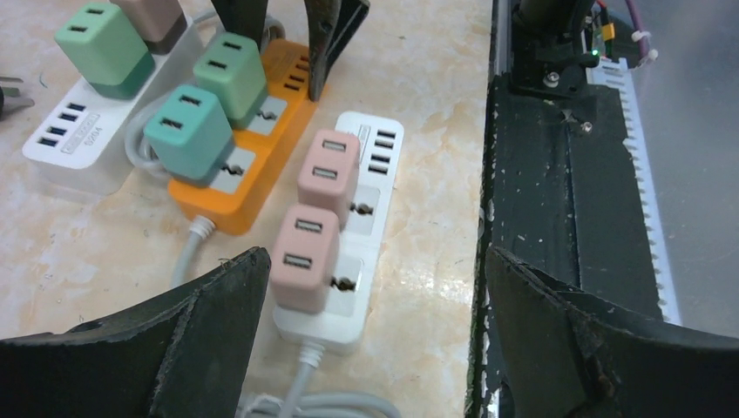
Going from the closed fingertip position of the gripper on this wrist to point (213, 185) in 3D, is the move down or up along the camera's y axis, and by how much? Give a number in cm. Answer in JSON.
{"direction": "up", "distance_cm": 3.4}

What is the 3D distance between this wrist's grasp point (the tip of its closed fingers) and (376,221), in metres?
0.084

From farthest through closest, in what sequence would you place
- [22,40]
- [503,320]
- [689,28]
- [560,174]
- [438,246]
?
[689,28] > [22,40] > [560,174] > [438,246] > [503,320]

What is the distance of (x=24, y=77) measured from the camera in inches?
11.88

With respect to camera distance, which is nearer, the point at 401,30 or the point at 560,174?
the point at 560,174

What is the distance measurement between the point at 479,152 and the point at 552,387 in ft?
0.755

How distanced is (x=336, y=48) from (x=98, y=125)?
0.564 feet

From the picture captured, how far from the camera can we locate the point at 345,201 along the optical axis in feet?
0.695

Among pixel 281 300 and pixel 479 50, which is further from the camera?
pixel 479 50

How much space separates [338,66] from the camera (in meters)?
0.335

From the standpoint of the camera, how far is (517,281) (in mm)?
116

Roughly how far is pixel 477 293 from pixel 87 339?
0.725 feet

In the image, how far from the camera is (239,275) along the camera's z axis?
0.120 metres

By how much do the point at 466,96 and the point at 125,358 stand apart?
1.043ft

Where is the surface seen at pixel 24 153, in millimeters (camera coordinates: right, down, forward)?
(-224, -35, 238)

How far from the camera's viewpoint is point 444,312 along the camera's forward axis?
0.784 feet

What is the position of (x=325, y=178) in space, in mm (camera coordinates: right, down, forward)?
(-27, -17, 204)

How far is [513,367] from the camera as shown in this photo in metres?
0.118

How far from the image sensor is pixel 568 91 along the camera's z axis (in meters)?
0.327

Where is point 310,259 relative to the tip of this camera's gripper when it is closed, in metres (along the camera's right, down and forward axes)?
(-0.031, 0.005, 0.031)

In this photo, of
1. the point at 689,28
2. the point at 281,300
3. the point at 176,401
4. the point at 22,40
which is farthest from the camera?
the point at 689,28

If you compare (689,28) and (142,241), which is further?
(689,28)

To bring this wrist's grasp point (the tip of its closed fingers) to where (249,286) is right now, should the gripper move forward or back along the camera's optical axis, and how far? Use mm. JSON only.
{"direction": "back", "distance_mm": 21}

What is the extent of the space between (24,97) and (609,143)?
465 millimetres

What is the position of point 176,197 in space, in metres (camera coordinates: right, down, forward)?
(-0.123, -0.007, 0.232)

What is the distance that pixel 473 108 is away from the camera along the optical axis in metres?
0.324

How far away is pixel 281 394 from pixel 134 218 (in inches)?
6.02
